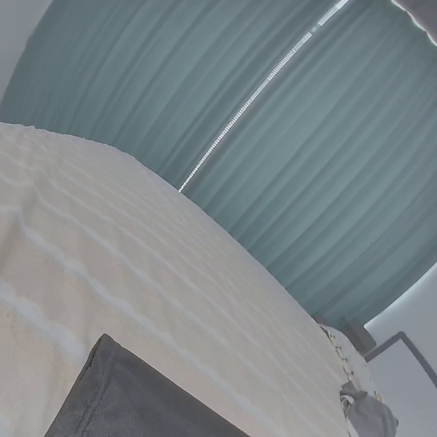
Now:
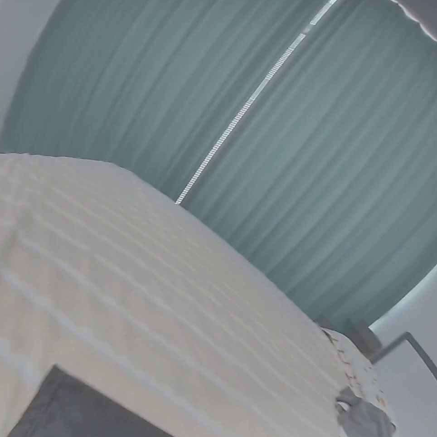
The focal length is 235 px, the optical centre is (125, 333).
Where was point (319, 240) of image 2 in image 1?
[317, 237]
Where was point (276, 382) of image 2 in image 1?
[294, 370]
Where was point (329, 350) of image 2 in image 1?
[328, 346]
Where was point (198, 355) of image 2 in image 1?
[230, 336]
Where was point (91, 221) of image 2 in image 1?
[108, 195]
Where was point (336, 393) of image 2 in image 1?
[339, 387]
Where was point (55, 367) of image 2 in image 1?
[105, 338]
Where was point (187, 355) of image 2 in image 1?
[221, 335]
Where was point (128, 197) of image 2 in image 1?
[137, 180]
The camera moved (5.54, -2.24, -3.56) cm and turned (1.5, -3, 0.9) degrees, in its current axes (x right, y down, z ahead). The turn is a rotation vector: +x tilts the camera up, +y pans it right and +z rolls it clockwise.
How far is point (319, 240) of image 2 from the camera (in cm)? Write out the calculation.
Match in image 1: (317, 237)
Lens distortion: too large to triangulate
Depth ~ 119.4 cm
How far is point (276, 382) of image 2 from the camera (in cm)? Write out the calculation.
Match in image 1: (294, 370)
Lens distortion: too large to triangulate
Depth ~ 42.8 cm
